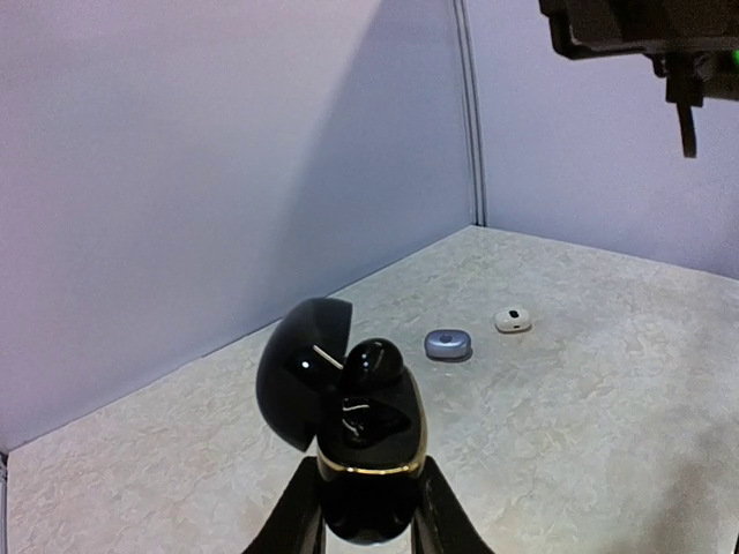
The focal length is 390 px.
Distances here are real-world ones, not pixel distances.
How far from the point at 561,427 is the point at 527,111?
0.75m

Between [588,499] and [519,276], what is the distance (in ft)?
1.57

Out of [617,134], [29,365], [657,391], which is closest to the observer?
[657,391]

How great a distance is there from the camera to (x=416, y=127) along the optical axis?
2.726ft

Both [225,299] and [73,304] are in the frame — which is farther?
[225,299]

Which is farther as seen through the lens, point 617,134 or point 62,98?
point 617,134

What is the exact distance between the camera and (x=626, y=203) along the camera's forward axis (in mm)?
724

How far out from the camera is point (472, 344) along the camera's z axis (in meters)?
0.53

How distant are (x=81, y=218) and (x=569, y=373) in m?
0.68

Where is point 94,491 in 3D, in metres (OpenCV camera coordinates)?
(-0.319, 0.257, 0.334)

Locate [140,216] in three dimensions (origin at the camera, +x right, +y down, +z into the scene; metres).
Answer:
(-0.326, -0.080, 0.499)

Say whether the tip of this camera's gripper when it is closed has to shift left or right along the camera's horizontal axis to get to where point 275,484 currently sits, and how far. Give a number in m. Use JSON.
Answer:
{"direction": "left", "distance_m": 0.093}

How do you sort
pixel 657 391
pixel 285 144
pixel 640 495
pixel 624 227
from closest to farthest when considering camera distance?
pixel 640 495 < pixel 657 391 < pixel 285 144 < pixel 624 227

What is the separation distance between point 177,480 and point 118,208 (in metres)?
0.37

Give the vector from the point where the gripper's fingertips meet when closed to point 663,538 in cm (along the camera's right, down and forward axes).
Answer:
(24.9, 17.1, 11.7)

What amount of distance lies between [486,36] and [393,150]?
0.41m

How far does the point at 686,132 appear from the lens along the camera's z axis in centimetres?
14.3

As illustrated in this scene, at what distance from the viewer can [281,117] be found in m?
0.62

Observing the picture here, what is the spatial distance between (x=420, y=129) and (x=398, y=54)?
0.18 metres

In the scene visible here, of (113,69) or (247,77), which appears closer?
(113,69)

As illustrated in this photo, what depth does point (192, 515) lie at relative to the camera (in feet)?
1.03

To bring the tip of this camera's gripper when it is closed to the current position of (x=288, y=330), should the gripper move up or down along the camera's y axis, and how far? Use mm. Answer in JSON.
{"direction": "up", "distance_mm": 40}

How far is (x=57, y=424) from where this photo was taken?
44.9cm

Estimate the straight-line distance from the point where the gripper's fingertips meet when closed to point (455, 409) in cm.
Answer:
35.8

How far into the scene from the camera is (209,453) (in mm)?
396

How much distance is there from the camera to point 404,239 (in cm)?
87.0

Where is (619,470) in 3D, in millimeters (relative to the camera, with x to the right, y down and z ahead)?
(243, 190, 290)
